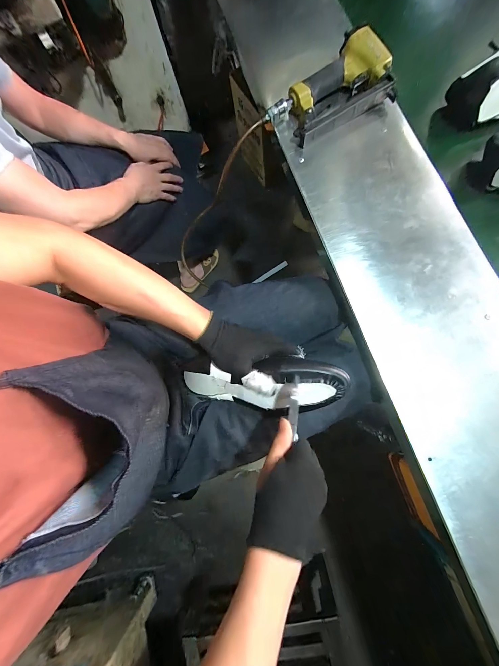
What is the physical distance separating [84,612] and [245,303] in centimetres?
125.4

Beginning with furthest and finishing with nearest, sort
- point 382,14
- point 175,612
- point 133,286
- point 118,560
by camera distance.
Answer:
point 118,560, point 175,612, point 382,14, point 133,286

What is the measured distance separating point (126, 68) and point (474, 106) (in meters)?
1.242

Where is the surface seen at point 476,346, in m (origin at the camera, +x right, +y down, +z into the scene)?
(0.335, 0.020, 0.369)

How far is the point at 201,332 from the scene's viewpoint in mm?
361

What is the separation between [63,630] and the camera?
2.680 feet

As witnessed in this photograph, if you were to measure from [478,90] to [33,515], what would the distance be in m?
0.833

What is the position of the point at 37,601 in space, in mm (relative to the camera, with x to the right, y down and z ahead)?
(-164, 207, 191)

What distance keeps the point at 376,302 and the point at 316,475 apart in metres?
0.271

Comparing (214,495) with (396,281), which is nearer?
(396,281)

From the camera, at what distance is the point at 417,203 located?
41.7 centimetres

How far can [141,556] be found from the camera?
3.307 feet

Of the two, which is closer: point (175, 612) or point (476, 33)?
point (476, 33)

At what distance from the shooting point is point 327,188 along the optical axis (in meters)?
0.433

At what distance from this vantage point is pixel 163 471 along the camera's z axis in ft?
1.326

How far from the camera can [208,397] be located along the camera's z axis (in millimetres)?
438

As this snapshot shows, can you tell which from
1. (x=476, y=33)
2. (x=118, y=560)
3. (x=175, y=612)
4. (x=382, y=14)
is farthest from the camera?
(x=118, y=560)

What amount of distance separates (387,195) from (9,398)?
0.554 m

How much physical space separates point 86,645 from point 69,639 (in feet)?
0.280

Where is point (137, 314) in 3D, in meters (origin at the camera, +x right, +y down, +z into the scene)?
(-0.158, -0.026, 0.349)

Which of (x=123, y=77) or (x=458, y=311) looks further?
(x=123, y=77)

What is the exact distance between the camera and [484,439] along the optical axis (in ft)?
1.158

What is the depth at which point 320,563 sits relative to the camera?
953 millimetres
